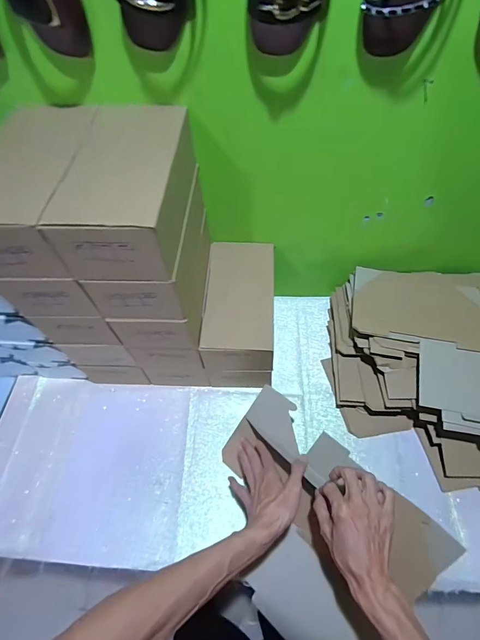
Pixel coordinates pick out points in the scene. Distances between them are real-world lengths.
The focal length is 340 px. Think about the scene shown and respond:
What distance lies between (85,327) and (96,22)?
44.0cm

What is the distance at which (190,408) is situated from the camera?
772 mm

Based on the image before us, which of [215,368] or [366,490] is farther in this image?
[215,368]

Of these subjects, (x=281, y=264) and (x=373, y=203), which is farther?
(x=281, y=264)

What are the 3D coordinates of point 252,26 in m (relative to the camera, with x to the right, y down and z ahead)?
(0.016, -0.382, 0.437)

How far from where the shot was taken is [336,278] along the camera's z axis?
851 mm

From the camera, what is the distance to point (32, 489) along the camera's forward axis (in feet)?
2.32

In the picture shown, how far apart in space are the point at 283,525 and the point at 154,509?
1.091 ft

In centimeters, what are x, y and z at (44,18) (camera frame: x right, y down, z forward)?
(-23.5, -36.2, 40.3)

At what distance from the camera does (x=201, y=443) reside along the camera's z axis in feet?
2.40

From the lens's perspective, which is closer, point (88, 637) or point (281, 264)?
point (88, 637)

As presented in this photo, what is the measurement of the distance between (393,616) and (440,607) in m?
1.16

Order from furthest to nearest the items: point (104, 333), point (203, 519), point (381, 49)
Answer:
point (203, 519) → point (104, 333) → point (381, 49)

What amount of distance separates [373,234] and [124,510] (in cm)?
78.3

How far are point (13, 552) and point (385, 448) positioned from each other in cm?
76.7

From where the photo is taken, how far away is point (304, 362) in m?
0.82

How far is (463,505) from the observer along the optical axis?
0.65 metres

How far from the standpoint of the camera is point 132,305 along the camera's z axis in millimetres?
536

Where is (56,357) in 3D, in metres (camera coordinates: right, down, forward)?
(-0.400, 0.081, 0.731)

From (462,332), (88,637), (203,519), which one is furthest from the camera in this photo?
(462,332)

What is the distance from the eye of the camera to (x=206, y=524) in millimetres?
655

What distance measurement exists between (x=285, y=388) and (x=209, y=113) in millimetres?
570

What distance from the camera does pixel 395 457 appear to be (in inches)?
27.46
